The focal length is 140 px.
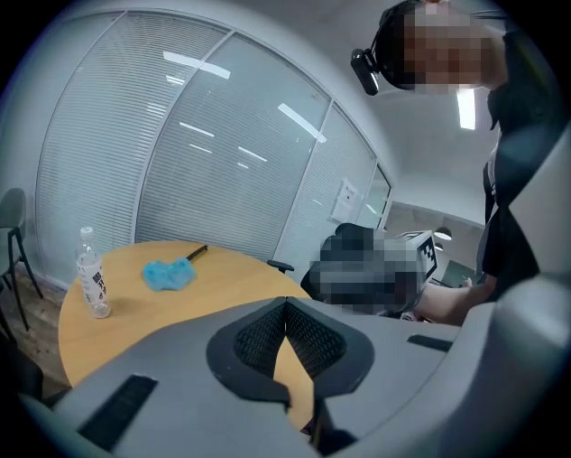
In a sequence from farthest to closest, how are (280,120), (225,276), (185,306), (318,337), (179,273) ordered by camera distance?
(280,120) → (225,276) → (179,273) → (185,306) → (318,337)

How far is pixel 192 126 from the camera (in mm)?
629

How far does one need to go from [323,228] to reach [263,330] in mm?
1465

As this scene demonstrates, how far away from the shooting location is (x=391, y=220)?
11.639 ft

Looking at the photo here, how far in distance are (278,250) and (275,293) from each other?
623 millimetres

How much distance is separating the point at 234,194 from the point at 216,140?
38.4cm

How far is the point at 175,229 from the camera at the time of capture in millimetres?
754

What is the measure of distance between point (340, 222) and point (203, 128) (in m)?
1.633

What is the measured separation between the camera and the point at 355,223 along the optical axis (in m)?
1.828

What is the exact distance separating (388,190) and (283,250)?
98.03 inches

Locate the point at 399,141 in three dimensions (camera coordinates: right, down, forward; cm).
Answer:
(229.3, -176.4, 198.2)

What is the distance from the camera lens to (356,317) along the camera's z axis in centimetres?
7.2

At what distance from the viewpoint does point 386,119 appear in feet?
5.239

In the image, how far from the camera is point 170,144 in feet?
1.955

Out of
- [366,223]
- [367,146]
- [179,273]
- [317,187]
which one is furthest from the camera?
[366,223]

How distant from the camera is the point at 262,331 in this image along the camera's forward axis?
0.076 metres

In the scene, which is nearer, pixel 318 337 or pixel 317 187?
pixel 318 337

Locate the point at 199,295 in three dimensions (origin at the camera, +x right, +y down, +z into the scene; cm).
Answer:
(-31.2, 24.5, 41.8)

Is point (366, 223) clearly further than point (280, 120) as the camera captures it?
Yes

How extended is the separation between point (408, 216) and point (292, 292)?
14.428 feet

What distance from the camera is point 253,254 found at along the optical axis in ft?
3.655

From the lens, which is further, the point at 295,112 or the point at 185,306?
the point at 295,112

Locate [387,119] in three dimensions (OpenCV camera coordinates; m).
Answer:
(1.730, -1.850, 1.605)
